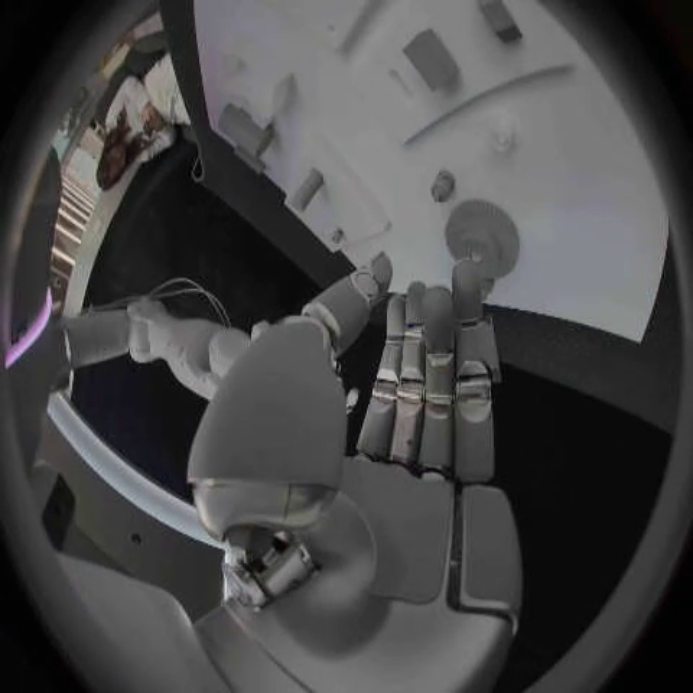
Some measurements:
(1) The point at [481, 220] is how far from the camera, in cm?
Solution: 10.8 cm
(2) What's the camera depth reading for the point at [465, 233], in cm?
Solution: 12.5 cm
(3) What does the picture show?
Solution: A grey robot hand reaches toward a white table holding a round ridged disc and several small parts, with a person in the background at the upper left.
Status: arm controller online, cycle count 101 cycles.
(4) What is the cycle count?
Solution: The cycle count is 101 cycles.
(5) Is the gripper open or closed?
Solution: The robot hand is open, with its fingers extended.
(6) The small round peg at [443, 186] — depth, in cm?
Solution: 11.2 cm
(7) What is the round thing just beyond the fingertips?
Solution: A grey gear-like disc
